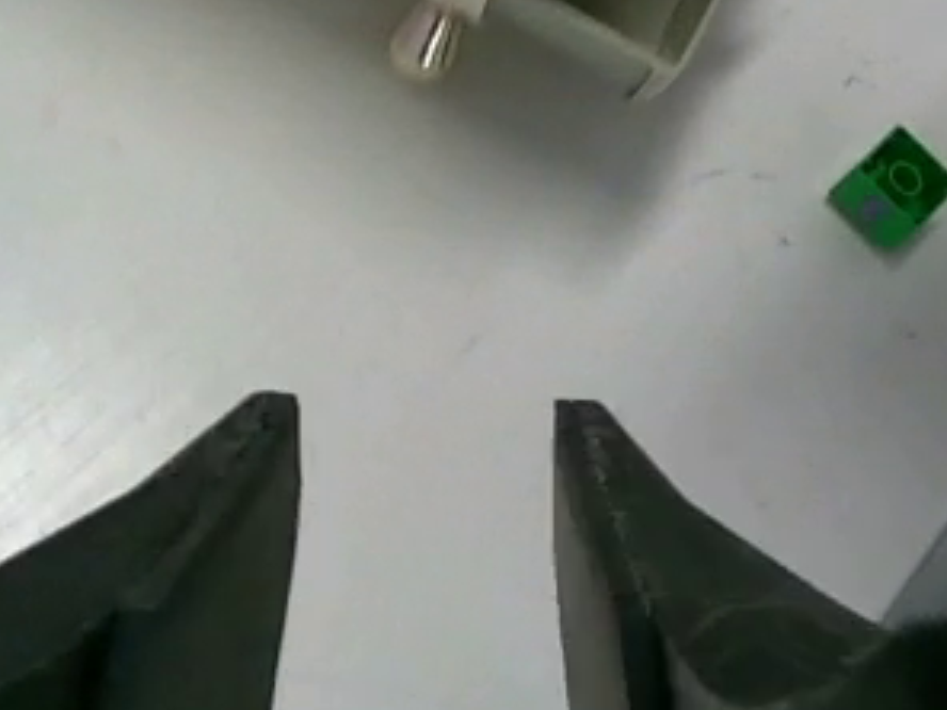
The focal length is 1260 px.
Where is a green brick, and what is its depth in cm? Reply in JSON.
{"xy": [887, 199], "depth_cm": 44.5}
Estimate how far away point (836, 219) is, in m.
0.463
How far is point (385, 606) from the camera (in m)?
0.362
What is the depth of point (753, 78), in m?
0.478
